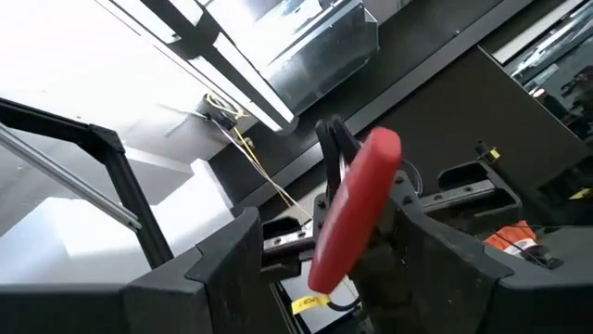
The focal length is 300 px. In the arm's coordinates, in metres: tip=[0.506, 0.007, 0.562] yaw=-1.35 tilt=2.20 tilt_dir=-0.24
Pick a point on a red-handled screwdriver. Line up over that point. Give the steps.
Red-handled screwdriver: at (357, 209)
Going straight down, the gripper lands at: (333, 222)
Gap right in the image ~ 0.009 m
Gap up in the image ~ -0.005 m (measured parallel to the ground, though from here the point appears above the landing spot)
Image right, in the arm's axes = (cos(yaw), sin(yaw)) = (cos(-1.35), sin(-1.35)) = (0.219, -0.976)
Image up, in the arm's axes = (-sin(yaw), cos(yaw)) = (0.976, 0.219)
Move = gap right * image right + gap up * image up = 0.009 * (0.219, -0.976) + (-0.005) * (0.976, 0.219) = (-0.003, -0.010) m
Target = tip + move = (0.506, 0.007) + (-0.003, -0.010) = (0.503, -0.003) m
Distance to move = sqrt((-0.003)**2 + (-0.010)**2) = 0.010 m
Lined up before moving (within 0.02 m)? 0.010 < 0.02, so yes
